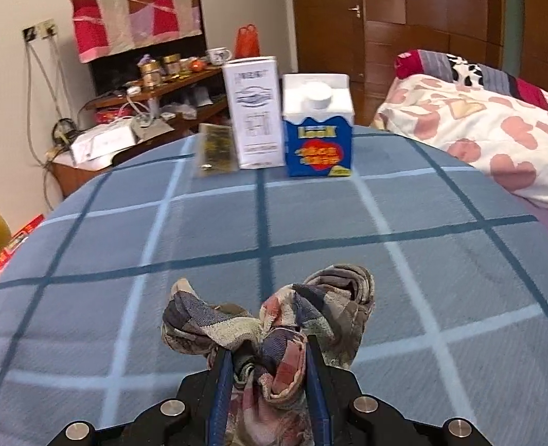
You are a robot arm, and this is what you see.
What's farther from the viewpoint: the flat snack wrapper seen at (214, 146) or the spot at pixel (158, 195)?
the flat snack wrapper seen at (214, 146)
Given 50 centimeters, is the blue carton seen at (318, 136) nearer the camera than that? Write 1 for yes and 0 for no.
1
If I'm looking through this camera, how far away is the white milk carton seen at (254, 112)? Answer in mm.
about 337 millimeters
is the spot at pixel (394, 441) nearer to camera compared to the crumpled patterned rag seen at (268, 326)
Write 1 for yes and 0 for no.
1
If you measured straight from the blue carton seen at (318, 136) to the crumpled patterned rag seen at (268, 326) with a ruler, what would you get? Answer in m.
about 0.259 meters
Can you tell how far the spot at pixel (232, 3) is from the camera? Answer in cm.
about 230.6 centimeters
